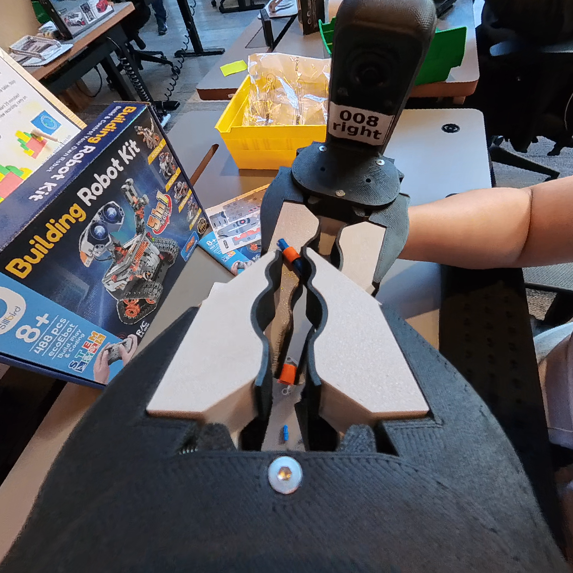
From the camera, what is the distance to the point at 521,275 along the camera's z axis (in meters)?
0.372

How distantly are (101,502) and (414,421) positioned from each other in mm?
61

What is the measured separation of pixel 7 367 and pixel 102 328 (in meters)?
0.233

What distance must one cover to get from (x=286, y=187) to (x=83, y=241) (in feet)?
0.861

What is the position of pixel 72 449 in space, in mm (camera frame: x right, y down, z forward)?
(-43, 33, 60)

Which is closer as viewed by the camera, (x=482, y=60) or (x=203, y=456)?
(x=203, y=456)

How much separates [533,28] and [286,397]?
3.556ft

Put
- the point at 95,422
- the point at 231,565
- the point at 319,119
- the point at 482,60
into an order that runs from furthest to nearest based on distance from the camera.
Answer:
the point at 482,60 > the point at 319,119 > the point at 95,422 > the point at 231,565

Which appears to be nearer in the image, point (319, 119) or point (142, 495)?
point (142, 495)

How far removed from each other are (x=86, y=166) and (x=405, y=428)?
37.4 centimetres

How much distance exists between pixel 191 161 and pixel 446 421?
74.1 cm

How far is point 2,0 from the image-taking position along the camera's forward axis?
1261 mm

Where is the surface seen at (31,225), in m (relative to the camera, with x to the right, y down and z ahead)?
(-0.237, -0.058, 0.269)

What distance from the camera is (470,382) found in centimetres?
31.9

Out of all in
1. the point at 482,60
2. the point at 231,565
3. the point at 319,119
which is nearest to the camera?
the point at 231,565

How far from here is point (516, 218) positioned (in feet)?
1.068

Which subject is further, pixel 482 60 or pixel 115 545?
pixel 482 60

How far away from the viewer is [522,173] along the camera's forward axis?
1.365 meters

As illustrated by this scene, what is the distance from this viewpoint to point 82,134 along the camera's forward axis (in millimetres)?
336

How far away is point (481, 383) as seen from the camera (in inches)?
12.45

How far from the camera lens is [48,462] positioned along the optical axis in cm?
37.5

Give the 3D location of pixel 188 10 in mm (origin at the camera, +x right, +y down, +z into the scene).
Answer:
(-888, -2519, 2513)

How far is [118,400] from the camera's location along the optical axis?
0.227 feet
